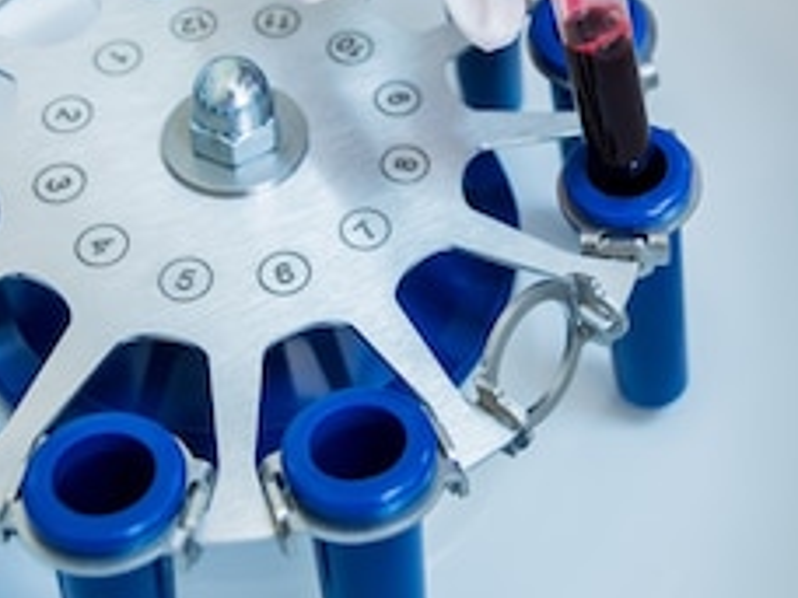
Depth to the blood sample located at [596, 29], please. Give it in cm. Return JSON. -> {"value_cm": 77.6}
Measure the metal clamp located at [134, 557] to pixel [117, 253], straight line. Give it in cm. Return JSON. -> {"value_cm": 10.6}
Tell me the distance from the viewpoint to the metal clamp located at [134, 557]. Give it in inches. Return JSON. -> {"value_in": 26.9}
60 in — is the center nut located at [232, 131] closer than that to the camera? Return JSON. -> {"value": true}
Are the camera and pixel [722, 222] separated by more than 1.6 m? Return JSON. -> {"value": false}
